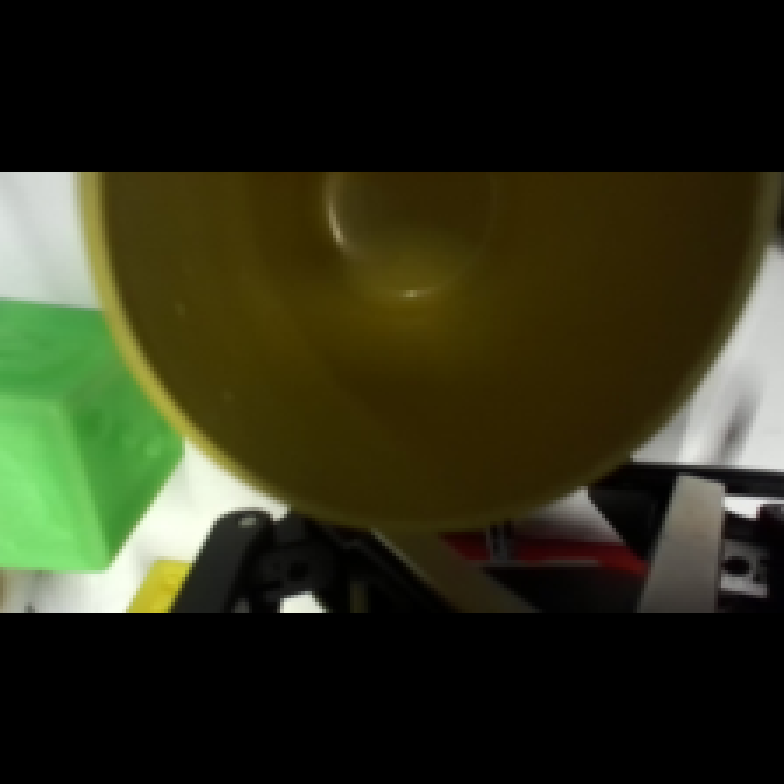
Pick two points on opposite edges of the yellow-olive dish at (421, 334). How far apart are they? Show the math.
Real size ≈ 7.9 cm
Edge pixels: (127, 350), (715, 350)
Size in the image = 715 - 127 = 588 px
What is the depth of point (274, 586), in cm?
10.0
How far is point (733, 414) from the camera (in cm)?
15.5
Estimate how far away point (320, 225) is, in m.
0.11
